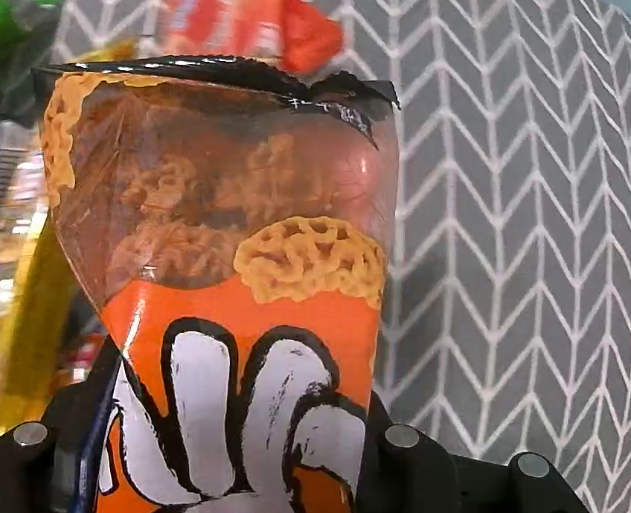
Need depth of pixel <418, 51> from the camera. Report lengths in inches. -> Roughly 9.9 in.
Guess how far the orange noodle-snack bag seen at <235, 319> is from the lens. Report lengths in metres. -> About 0.082 m from the camera.
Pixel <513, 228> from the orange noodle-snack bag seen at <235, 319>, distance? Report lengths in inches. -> Around 8.3 in.
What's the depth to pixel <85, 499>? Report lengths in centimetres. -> 6.3 cm from the camera.
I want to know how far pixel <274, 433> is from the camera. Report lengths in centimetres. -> 7.8 cm, roughly.
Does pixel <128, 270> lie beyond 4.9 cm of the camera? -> Yes.
